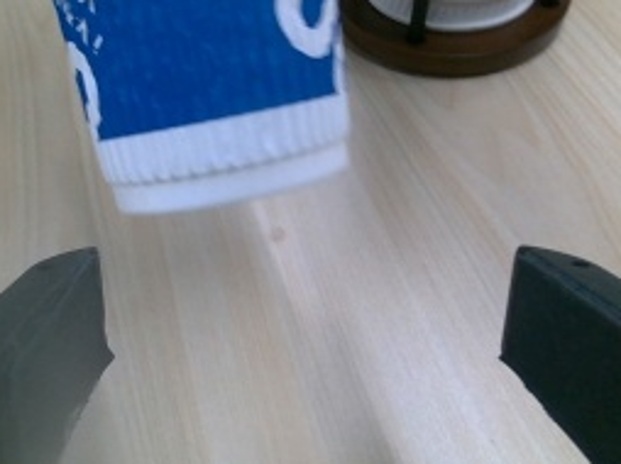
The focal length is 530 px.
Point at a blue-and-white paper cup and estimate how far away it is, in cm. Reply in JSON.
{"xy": [204, 37], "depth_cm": 10.1}
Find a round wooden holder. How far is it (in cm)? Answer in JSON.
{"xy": [485, 52], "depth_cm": 22.2}
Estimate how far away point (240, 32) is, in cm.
10.1
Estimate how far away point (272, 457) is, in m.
0.160
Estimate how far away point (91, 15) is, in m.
0.102
